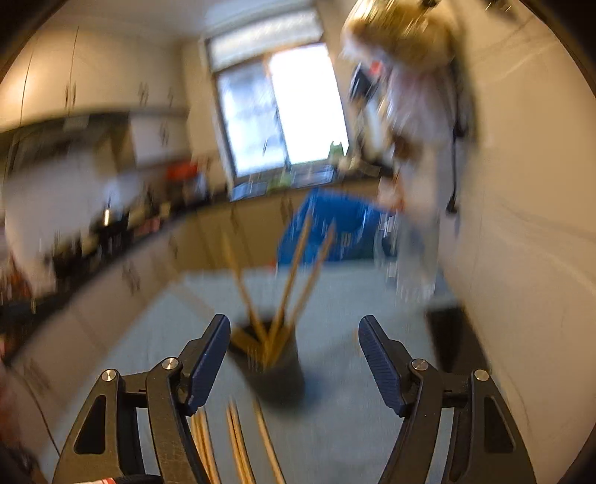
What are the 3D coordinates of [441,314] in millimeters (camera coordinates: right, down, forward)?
(245, 95, 315)

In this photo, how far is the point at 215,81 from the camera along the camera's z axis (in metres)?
1.633

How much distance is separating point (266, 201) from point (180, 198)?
2.225ft

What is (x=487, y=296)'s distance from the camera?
1.237 feet

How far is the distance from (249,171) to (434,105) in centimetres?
188.1

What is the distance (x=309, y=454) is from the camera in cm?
18.3

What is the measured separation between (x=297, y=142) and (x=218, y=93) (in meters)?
0.971

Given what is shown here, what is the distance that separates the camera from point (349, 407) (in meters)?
0.231

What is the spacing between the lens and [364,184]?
4.285 feet

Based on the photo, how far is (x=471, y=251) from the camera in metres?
0.451

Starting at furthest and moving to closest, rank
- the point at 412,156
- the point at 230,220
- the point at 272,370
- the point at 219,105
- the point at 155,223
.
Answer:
the point at 219,105 → the point at 230,220 → the point at 155,223 → the point at 412,156 → the point at 272,370

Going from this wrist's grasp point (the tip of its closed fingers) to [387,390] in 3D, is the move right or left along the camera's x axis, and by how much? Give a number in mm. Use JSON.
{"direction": "right", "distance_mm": 35}

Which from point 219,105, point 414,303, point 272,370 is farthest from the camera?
point 219,105

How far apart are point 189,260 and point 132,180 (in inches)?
36.32

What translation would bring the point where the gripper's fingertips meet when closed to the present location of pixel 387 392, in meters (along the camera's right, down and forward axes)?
(0.035, 0.015, -0.058)

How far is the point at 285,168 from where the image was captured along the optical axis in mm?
1963

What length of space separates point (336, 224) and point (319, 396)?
0.621m

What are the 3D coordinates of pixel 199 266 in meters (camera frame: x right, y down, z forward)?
(-0.718, 0.070, 1.639)

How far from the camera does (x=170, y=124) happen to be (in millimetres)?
1566

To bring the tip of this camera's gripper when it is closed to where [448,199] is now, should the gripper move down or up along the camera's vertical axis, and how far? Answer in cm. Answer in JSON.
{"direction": "up", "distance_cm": 21.0}

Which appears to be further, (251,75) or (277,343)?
(251,75)

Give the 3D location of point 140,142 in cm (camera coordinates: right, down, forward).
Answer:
(-115.4, -86.7, 128.0)

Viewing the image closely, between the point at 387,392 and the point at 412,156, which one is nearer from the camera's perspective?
the point at 387,392

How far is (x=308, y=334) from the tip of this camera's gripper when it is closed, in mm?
252

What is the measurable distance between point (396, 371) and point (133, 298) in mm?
1323

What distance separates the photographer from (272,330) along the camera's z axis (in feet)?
0.820

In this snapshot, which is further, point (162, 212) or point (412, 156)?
point (162, 212)
